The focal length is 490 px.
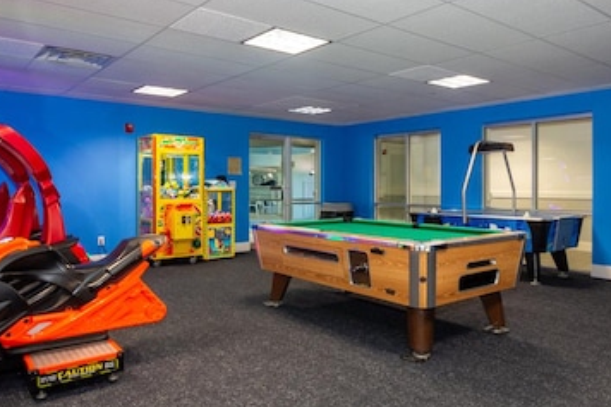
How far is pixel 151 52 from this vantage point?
4.83 m

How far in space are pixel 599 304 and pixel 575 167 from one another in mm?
4044

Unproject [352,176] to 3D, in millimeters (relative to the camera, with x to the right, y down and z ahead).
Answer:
(1061, -612, 10425)

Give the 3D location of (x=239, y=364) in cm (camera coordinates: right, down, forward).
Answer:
(-44, 112, 360)

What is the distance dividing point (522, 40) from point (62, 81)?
5496mm

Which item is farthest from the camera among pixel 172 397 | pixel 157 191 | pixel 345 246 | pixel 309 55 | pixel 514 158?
pixel 514 158

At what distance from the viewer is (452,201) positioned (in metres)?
8.20

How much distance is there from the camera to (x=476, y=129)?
7.78 meters

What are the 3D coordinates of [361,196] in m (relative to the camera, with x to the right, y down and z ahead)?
(1.21, -0.16, 10.14)

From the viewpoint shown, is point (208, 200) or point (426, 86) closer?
point (426, 86)

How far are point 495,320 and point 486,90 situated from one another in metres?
3.53

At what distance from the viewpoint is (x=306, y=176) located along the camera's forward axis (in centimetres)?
1045

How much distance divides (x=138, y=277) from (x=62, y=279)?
1.58ft

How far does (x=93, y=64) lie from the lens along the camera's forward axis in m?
5.41

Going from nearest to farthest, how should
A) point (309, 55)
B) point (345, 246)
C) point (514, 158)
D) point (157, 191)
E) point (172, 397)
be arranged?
point (172, 397), point (345, 246), point (309, 55), point (157, 191), point (514, 158)

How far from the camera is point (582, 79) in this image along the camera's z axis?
5572 millimetres

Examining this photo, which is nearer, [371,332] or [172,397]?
[172,397]

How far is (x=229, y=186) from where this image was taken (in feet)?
26.8

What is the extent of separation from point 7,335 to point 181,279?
3.33 metres

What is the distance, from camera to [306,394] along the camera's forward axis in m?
3.06

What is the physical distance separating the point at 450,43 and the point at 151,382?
3.55 metres

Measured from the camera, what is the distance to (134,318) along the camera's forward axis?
3702 millimetres

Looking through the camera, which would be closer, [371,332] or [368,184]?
[371,332]
